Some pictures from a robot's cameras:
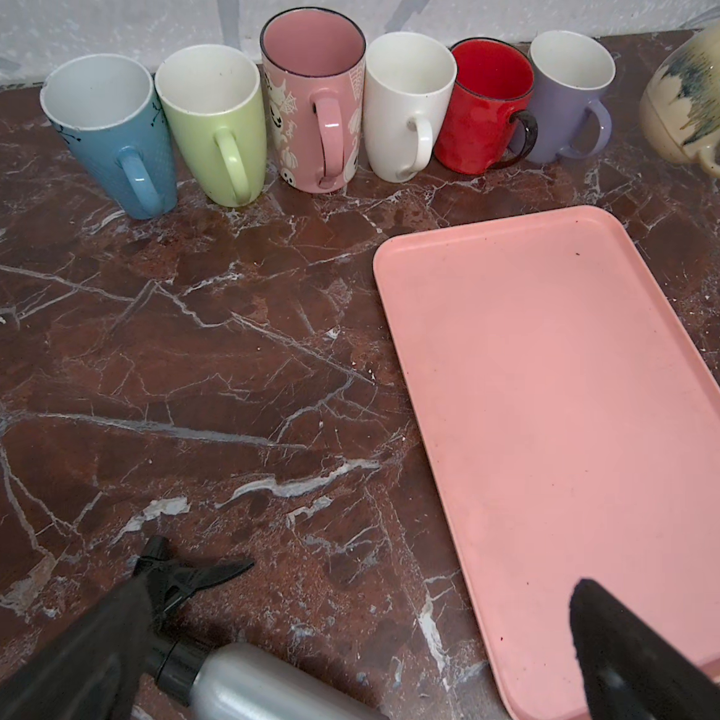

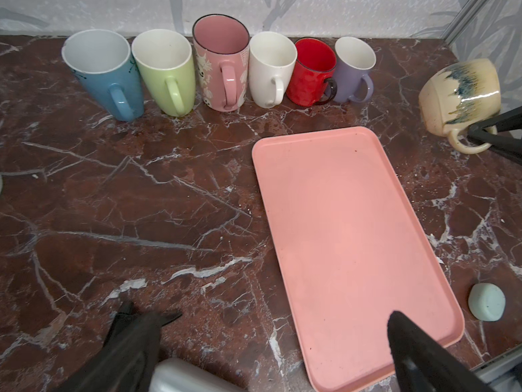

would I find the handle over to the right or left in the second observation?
left
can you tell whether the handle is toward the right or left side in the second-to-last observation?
left
